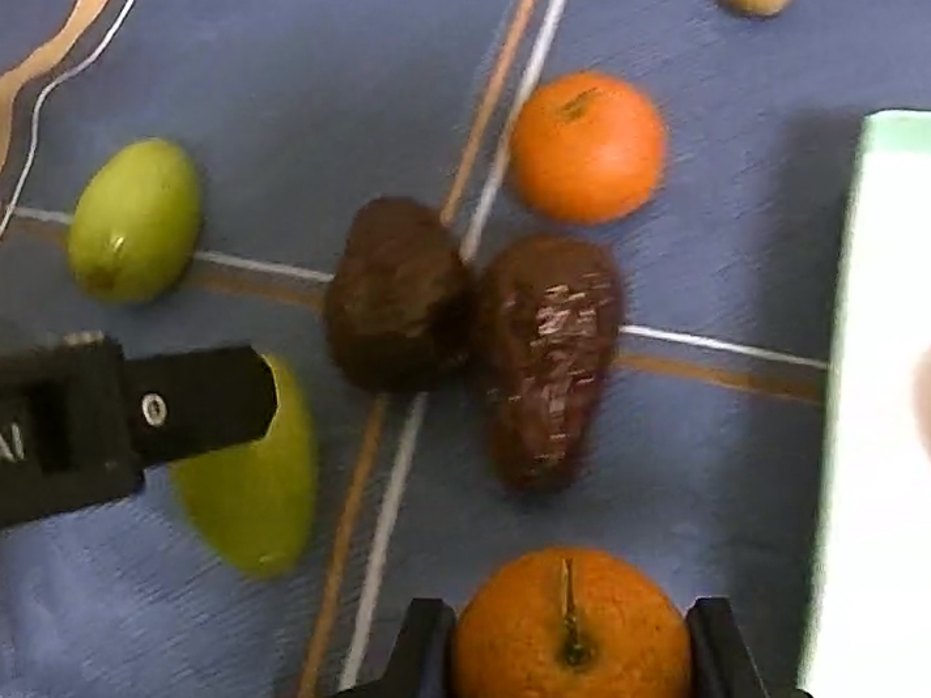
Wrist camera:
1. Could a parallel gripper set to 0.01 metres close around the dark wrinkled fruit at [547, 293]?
no
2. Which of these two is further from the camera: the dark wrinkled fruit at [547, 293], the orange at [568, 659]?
dark wrinkled fruit
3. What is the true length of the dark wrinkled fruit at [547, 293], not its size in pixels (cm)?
5.3
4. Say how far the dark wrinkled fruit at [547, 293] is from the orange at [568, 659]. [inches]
3.2
